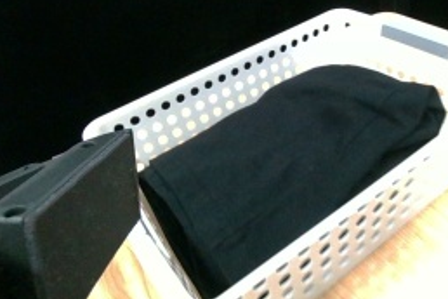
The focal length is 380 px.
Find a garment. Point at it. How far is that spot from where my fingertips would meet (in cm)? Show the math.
Where the fingertips would meet: at (303, 150), depth ~ 11.2 cm
Garment: at (247, 185), depth ~ 28.3 cm
Forward = object depth - fingertip depth = 28.3 - 11.2 = 17.1 cm
Right of the fingertips ~ -2.8 cm
Down from the fingertips ~ 3.6 cm
Total distance = sqrt(forward**2 + right**2 + down**2) = sqrt(17.1**2 + (-2.8)**2 + 3.6**2) = 17.7 cm
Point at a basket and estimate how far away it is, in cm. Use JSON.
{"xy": [344, 37], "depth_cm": 42.5}
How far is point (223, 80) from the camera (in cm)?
37.6
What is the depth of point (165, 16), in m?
1.069
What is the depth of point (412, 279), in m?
0.257
